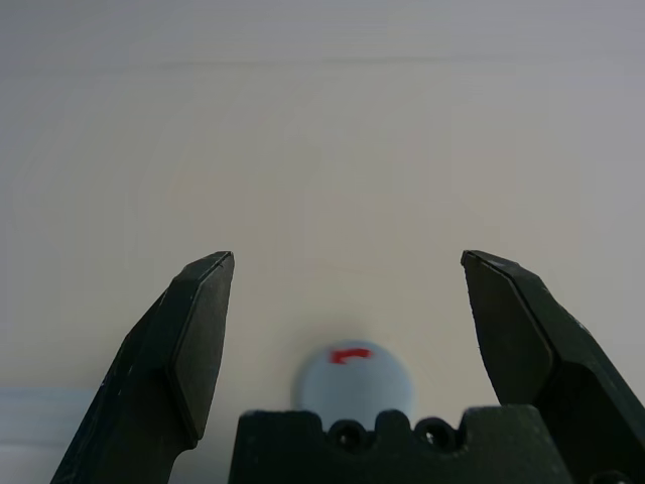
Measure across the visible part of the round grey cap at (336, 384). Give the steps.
Real size ~ 5.0 cm
Edges: (294, 384), (411, 384)
Size in the image = 411 - 294 = 117 px
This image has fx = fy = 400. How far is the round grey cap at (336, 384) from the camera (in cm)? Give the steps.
Depth = focal length * real size / size in the image = 400 * 5.0 / 117 = 17.1 cm
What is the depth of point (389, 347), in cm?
18.0
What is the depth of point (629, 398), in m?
0.07
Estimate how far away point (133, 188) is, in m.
0.28
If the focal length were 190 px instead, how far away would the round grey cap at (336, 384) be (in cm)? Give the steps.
Depth = focal length * real size / size in the image = 190 * 5.0 / 117 = 8.1 cm
